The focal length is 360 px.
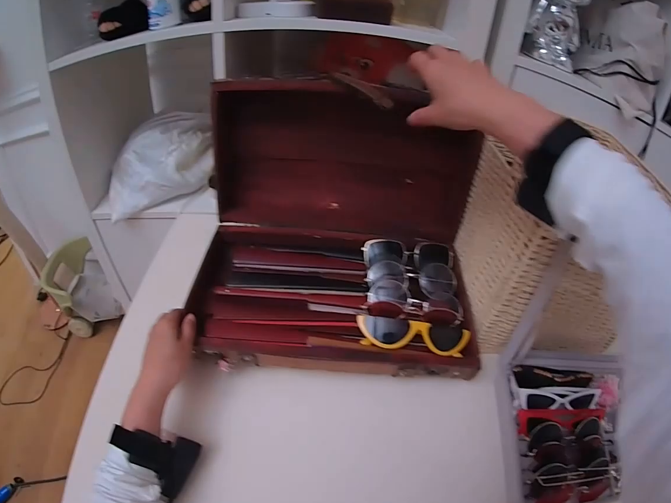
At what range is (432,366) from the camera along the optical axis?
387 mm

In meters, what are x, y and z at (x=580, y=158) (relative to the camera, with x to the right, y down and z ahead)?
(0.154, -0.066, 0.188)

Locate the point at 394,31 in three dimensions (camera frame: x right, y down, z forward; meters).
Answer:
(0.079, -0.322, 0.446)

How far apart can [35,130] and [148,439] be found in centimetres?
61.9

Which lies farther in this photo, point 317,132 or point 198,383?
point 317,132

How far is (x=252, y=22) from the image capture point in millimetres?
435

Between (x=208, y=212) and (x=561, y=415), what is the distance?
67.3 cm

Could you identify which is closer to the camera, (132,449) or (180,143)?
(132,449)

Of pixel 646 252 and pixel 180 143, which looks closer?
pixel 646 252

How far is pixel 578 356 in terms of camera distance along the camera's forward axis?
1.324ft

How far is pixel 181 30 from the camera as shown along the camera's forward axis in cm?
43.5

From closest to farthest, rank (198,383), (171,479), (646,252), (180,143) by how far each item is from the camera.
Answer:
(646,252)
(171,479)
(198,383)
(180,143)

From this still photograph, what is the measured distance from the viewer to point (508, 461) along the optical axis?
0.336m

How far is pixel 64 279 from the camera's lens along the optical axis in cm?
109.6

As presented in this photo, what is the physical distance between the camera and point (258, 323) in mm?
443

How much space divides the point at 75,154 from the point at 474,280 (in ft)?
3.150

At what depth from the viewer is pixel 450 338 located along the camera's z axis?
16.93 inches

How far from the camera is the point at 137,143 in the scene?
0.666 m

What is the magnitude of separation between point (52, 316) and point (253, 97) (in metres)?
1.436

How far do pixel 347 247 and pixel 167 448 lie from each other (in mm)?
365

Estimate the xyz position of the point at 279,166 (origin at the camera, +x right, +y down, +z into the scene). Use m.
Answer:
(-0.093, -0.142, 0.585)

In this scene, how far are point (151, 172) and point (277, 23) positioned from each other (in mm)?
379

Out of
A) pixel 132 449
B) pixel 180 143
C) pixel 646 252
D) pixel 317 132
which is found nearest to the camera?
pixel 646 252
